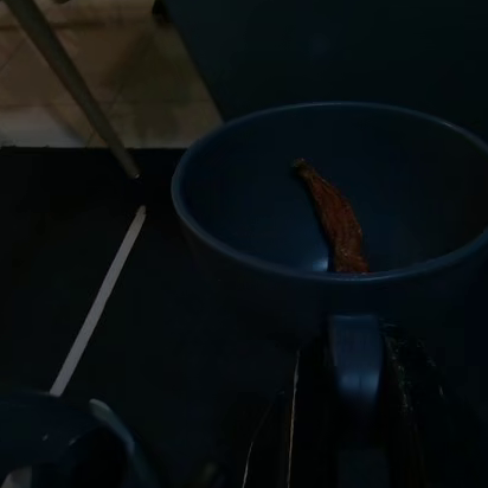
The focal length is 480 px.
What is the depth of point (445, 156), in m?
0.157
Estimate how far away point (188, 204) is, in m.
0.128
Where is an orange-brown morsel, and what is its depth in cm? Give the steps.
Pixel: (329, 219)
Edge pixels: (318, 221), (352, 208)
Span in pixels = √((352 - 318)² + (221 - 208)²) = 36 px
Physical span ≈ 1.4 cm
Distance = focal length · physical span / span in pixels = 480 · 1.4 / 36 = 18.7 cm
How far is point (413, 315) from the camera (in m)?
0.113
